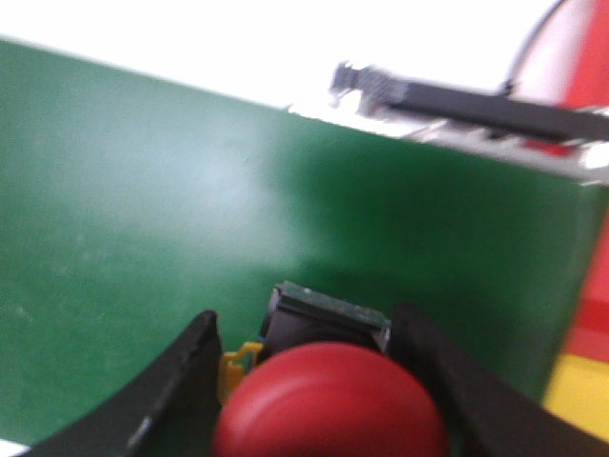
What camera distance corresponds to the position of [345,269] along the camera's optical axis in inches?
6.77

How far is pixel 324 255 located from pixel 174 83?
0.082m

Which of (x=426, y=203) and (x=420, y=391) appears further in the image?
(x=426, y=203)

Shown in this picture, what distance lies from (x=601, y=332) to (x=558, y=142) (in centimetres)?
9.7

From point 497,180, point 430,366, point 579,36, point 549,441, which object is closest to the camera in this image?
point 549,441

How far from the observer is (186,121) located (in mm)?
168

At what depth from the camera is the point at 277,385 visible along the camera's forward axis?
0.074 metres

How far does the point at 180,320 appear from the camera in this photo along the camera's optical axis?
17.6 cm

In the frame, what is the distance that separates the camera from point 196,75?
236 mm

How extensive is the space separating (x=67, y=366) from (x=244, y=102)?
0.392 feet

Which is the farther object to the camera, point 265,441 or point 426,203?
point 426,203

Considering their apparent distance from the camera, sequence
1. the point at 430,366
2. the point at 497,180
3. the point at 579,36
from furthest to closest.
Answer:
the point at 579,36 → the point at 497,180 → the point at 430,366

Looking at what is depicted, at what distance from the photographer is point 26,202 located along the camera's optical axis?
0.567ft

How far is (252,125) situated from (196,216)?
0.039 m

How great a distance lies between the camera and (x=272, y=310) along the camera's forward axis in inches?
4.48

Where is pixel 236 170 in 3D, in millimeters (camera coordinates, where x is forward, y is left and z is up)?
(169, 23, 17)

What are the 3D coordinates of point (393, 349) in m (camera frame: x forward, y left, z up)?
(0.111, -0.022, -0.031)

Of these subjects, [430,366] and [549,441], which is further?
[430,366]

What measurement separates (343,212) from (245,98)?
5.4 cm

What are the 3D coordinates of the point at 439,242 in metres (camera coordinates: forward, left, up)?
(0.170, -0.050, -0.009)

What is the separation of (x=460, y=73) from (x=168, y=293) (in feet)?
0.562

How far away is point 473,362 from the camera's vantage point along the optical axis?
0.086 metres

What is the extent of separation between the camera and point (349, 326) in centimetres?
11.1
